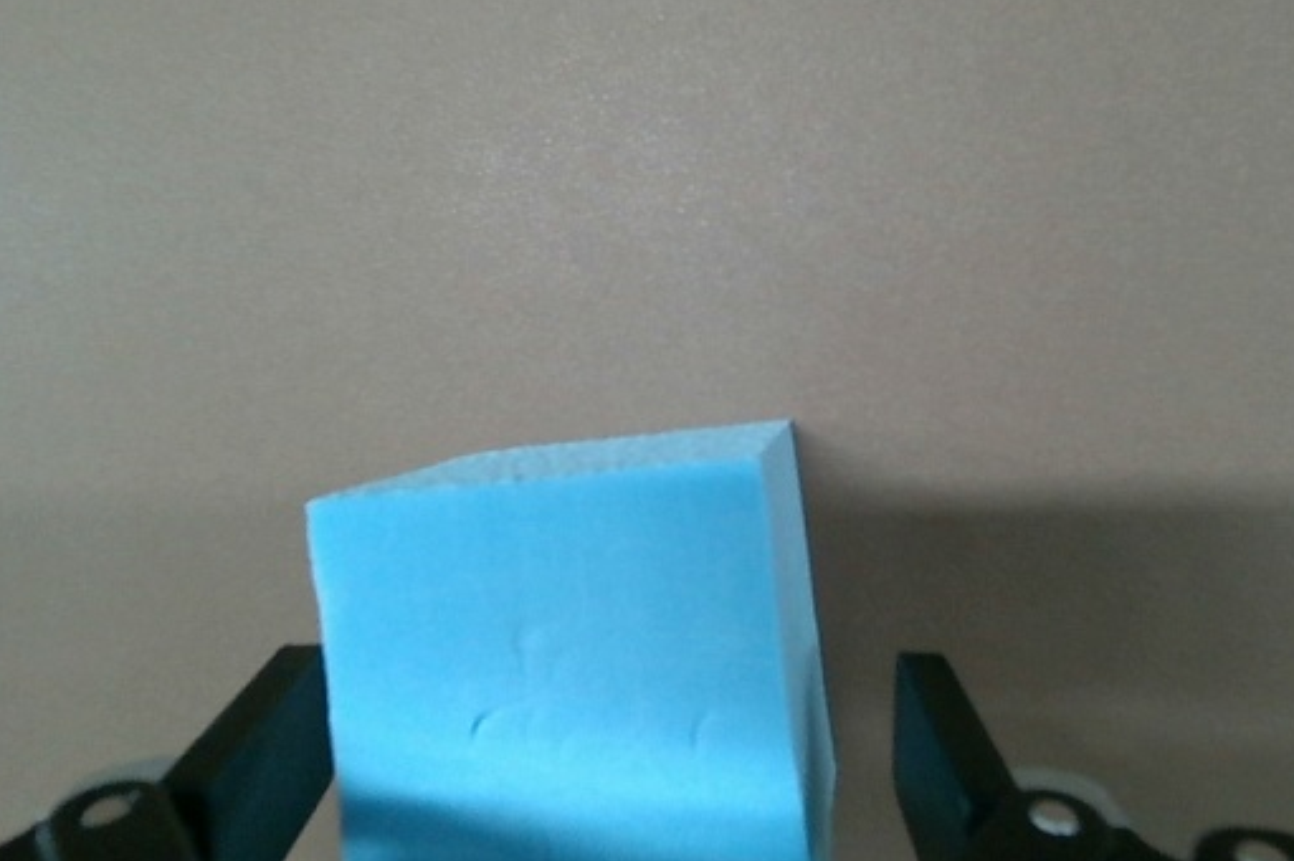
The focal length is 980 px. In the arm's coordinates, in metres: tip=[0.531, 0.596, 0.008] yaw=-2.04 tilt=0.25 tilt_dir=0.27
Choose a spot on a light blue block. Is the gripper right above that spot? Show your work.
Light blue block: pixel (571, 629)
Spot straight below the gripper: (623, 674)
Error right in the picture ≈ 0.007 m (measured in the arm's xy plane; from this camera angle, the point appears left of the landing spot)
Error up in the picture ≈ 0.022 m
Picture right, in the arm's axes = (cos(yaw), sin(yaw)) = (cos(-2.04), sin(-2.04)) = (-0.452, -0.892)
Picture up, in the arm's axes = (-sin(yaw), cos(yaw)) = (0.892, -0.452)
Move = error right * picture right + error up * picture up = 0.007 * (-0.452, -0.892) + 0.022 * (0.892, -0.452) = (0.016, -0.016) m
New position = tip + move = (0.531, 0.596) + (0.016, -0.016) = (0.547, 0.580) m
Length of the move = sqrt(0.016^2 + (-0.016)^2) = 0.023 m
Lined up (within 0.02 m)? 0.023 >= 0.02, so no
